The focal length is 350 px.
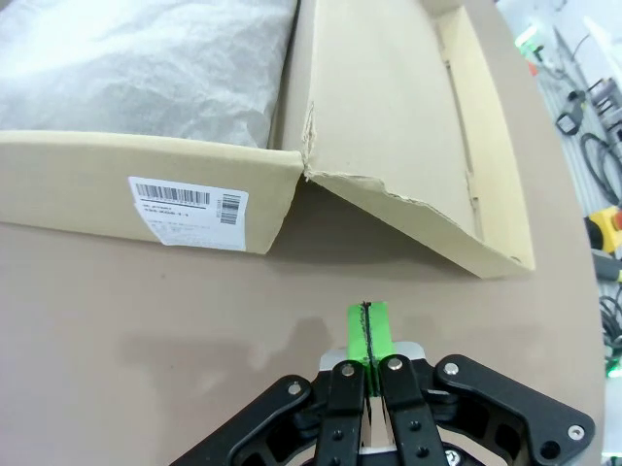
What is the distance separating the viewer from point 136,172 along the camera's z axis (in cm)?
12.1

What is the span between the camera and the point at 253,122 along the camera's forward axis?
191 millimetres

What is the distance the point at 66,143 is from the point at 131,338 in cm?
13.5

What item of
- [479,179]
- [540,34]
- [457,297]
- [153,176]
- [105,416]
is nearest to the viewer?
[153,176]

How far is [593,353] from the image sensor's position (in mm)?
285

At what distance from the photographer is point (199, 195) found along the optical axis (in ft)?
0.457

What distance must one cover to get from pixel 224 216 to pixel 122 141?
0.210ft

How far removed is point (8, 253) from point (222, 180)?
0.192 meters

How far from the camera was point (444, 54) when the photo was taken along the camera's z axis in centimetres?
33.9

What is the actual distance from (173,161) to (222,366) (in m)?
0.137

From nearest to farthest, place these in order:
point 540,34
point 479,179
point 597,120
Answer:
point 479,179
point 540,34
point 597,120

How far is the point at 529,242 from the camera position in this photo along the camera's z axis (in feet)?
0.804

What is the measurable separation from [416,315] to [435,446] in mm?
181

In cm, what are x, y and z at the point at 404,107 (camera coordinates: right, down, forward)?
(5.7, -8.1, 20.2)

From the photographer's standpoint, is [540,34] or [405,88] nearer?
[405,88]

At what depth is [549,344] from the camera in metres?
0.272

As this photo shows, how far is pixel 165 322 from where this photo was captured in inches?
7.95

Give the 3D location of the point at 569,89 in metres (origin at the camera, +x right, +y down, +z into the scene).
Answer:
(0.642, -0.373, 0.659)

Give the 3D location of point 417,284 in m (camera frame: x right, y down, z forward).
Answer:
(0.078, 0.034, 0.254)

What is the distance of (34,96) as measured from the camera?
0.368ft

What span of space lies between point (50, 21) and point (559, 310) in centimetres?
45.2

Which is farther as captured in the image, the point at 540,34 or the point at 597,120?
the point at 597,120
